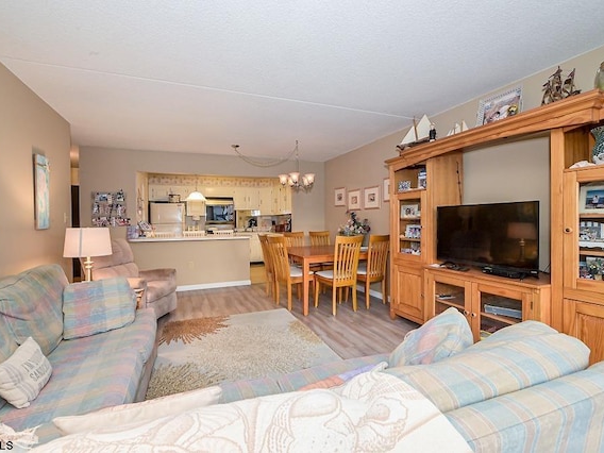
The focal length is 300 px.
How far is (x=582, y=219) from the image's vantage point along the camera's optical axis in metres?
2.01

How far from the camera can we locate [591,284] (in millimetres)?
1908

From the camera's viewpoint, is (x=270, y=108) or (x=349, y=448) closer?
(x=349, y=448)

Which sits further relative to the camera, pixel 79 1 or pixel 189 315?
pixel 189 315

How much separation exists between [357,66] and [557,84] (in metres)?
1.40

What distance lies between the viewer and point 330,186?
6.08 meters

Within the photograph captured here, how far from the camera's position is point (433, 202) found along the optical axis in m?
3.13

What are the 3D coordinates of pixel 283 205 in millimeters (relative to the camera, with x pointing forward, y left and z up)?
(7884, 509, 553)

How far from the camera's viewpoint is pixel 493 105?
2.73m

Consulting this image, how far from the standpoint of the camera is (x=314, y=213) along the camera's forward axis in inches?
246

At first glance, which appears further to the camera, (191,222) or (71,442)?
(191,222)

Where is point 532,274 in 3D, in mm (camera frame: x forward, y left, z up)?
(2331, -1776, -374)

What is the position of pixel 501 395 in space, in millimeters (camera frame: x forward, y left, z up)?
(746, -494, -418)

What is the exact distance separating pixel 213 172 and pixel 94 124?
79.4 inches

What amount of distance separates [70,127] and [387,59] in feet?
12.5

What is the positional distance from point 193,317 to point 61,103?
271 cm

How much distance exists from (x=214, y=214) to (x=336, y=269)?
4614 millimetres

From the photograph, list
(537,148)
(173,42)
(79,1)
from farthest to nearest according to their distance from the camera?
(537,148) > (173,42) > (79,1)

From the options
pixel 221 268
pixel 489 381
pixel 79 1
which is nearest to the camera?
pixel 489 381

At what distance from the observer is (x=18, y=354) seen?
4.49 ft

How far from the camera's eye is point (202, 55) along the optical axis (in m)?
2.14

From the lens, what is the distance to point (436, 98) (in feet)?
10.0

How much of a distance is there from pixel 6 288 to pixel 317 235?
171 inches
